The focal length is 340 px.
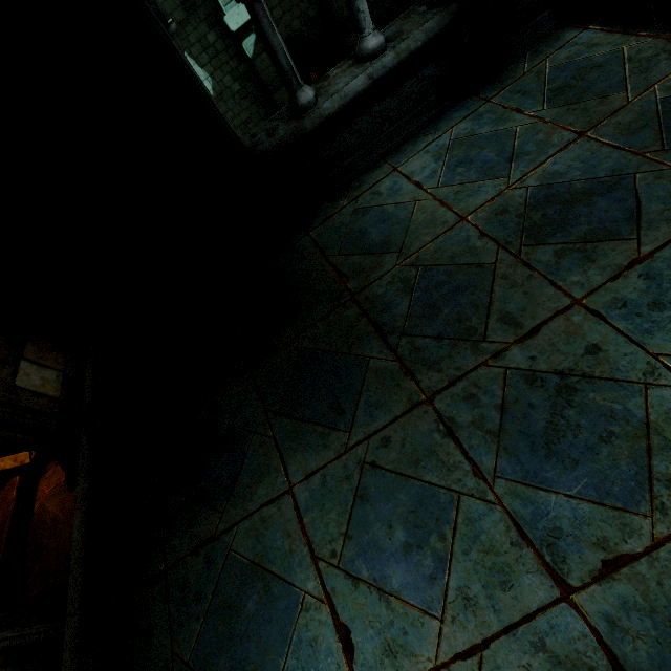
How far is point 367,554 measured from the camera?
7.74 ft

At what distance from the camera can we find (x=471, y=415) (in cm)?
250

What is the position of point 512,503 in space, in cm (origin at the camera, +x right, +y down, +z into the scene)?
(113, 108, 215)

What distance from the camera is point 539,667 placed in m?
1.78

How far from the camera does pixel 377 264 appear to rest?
11.9 feet

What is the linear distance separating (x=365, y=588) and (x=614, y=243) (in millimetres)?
3187

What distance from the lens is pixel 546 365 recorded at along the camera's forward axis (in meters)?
2.45

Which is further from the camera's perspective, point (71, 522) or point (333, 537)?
point (71, 522)

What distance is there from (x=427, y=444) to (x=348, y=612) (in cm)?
123

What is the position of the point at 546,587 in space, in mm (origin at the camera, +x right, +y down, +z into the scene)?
(1200, 1432, 1905)

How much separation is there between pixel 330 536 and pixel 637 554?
6.05ft

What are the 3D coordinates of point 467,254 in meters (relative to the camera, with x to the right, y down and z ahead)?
(1.25, -0.77, 3.20)

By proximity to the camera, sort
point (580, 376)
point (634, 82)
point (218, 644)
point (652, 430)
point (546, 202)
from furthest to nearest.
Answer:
1. point (634, 82)
2. point (546, 202)
3. point (218, 644)
4. point (580, 376)
5. point (652, 430)

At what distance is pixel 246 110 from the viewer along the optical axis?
13148mm

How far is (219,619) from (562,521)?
8.35 feet

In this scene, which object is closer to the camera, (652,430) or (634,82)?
(652,430)

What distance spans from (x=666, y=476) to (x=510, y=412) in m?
0.84

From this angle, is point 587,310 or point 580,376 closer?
point 580,376

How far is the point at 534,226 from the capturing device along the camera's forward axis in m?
3.04

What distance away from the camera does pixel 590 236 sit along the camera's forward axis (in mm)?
2771

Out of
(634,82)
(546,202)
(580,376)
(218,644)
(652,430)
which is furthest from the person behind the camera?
(634,82)

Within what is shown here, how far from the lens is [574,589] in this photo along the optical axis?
1.86 meters

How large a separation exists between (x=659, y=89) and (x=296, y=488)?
16.3 feet
